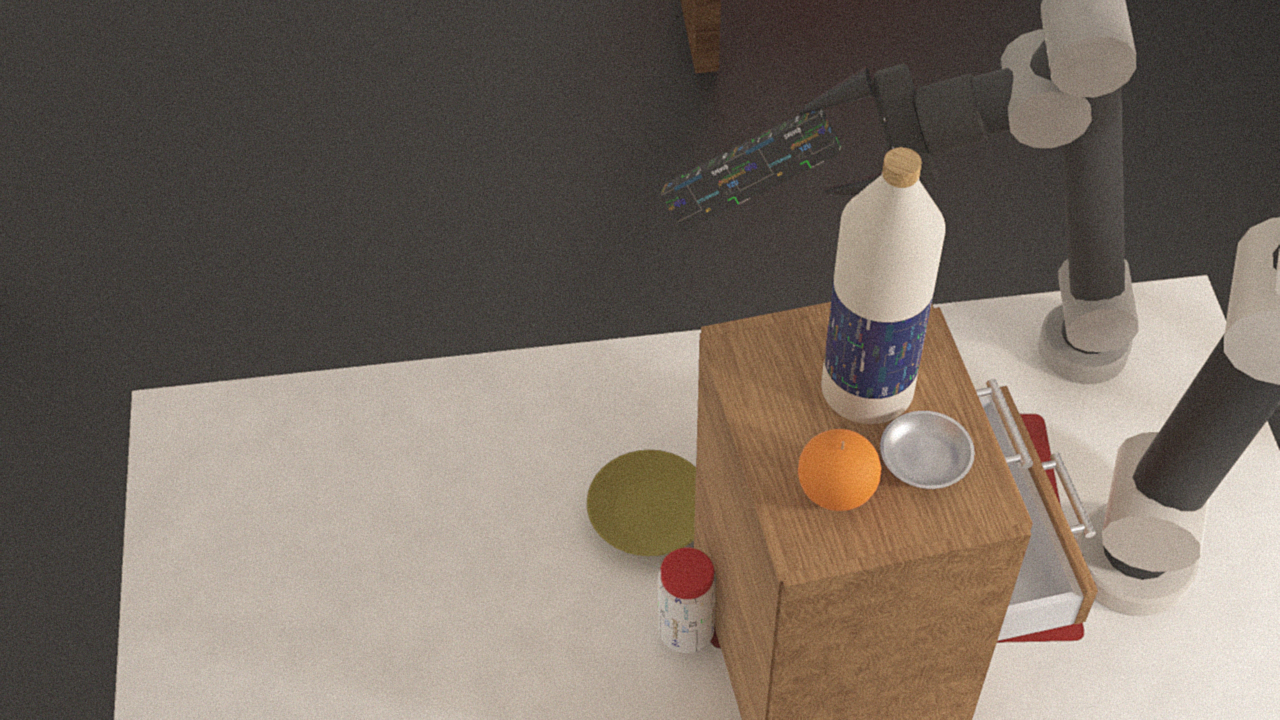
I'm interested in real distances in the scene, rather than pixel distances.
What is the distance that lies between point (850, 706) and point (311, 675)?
24.03 inches

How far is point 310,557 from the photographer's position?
2073 millimetres

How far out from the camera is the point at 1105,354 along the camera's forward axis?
86.37 inches

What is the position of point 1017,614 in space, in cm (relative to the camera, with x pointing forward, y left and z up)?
(176.3, -37.5, -25.3)

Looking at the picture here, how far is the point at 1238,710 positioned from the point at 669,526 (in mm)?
665

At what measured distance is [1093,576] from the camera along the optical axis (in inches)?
79.06

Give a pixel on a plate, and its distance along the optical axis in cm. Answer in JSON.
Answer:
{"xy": [644, 502], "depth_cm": 210.9}

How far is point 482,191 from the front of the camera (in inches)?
135.79

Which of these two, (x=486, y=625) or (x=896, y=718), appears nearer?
(x=896, y=718)

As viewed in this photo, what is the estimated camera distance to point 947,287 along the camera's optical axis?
3292mm

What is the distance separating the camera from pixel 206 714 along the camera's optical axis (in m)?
1.955

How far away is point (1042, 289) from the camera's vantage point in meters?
3.287

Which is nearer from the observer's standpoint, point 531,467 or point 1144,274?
point 531,467

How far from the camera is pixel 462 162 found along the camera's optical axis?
3.496m

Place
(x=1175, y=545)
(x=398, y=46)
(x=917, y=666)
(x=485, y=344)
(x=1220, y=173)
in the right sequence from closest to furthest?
1. (x=917, y=666)
2. (x=1175, y=545)
3. (x=485, y=344)
4. (x=1220, y=173)
5. (x=398, y=46)

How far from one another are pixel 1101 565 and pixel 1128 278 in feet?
1.200

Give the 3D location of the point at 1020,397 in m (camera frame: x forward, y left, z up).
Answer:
(2.199, -0.472, -0.047)

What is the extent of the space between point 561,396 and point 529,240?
1202 mm

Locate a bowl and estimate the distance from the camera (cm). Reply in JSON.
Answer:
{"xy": [927, 449], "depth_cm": 163.9}
